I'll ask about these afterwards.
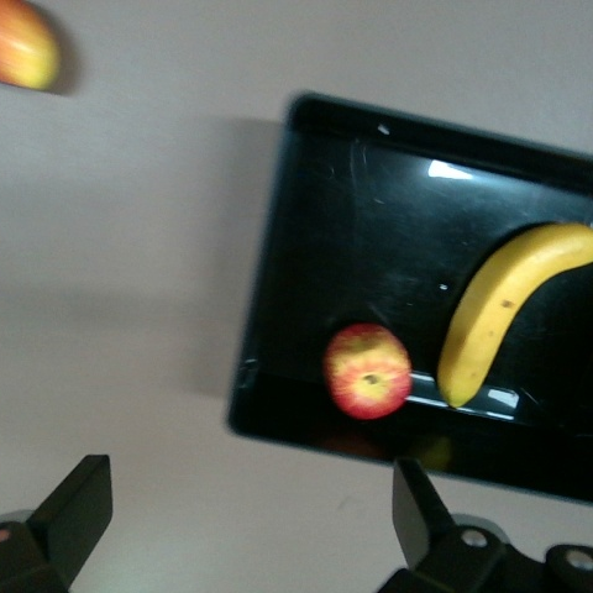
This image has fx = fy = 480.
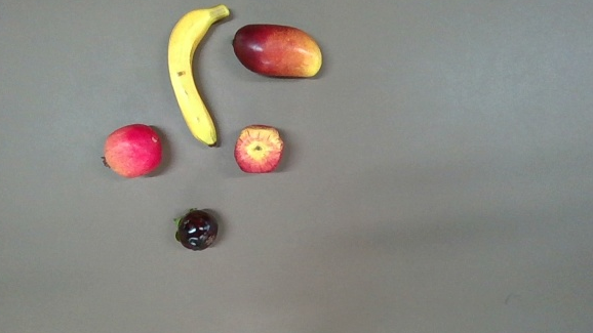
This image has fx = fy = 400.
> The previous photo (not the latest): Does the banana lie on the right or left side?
right
